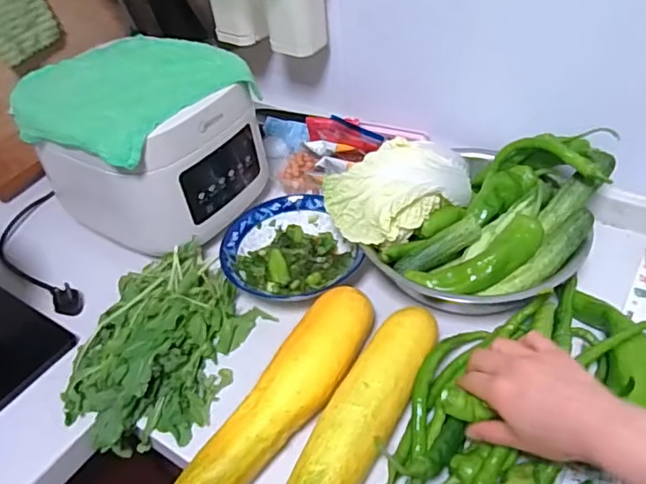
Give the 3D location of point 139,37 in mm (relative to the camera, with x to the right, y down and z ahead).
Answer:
(-252, -281, 763)

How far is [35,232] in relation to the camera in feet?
2.66

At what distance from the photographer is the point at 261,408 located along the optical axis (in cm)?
50.7

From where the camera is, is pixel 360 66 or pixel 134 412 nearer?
pixel 134 412

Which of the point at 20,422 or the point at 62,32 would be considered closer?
the point at 20,422

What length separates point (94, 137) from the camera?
0.61 m

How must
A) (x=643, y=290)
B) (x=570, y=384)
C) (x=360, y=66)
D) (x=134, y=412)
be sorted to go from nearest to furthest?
1. (x=570, y=384)
2. (x=134, y=412)
3. (x=643, y=290)
4. (x=360, y=66)

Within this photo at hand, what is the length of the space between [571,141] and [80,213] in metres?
0.65

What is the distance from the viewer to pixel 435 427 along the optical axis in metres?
0.51

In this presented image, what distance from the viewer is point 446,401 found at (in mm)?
486

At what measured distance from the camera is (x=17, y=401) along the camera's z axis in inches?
23.67

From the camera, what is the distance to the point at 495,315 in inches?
23.67

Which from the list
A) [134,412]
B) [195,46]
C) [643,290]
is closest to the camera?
[134,412]

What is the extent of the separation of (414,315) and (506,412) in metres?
0.17

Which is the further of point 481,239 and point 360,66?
point 360,66

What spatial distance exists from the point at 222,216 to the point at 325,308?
21.8cm

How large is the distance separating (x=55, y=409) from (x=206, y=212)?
0.27 m

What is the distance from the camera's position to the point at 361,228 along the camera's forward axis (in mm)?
622

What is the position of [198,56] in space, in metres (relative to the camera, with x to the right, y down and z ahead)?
(-0.156, -0.234, 0.698)

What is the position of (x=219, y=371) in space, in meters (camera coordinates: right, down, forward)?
(-0.110, 0.136, 0.600)

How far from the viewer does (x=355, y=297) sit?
591 mm

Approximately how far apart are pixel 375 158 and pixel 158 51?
316 mm

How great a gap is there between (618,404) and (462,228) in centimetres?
25.3
